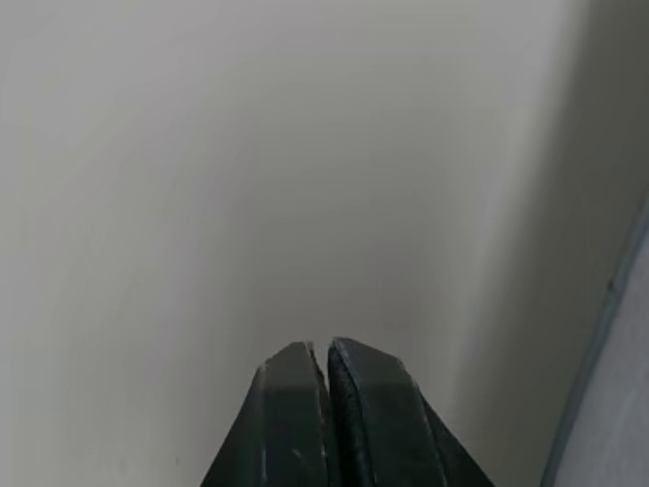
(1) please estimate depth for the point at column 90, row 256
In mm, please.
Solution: 179
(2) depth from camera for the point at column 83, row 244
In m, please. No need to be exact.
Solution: 0.18
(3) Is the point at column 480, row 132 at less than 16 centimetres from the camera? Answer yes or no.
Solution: Yes.
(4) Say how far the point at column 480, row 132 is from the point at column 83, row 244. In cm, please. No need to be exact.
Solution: 11
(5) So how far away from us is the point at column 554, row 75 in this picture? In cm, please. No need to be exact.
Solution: 11
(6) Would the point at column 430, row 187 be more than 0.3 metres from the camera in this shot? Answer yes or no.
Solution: No.
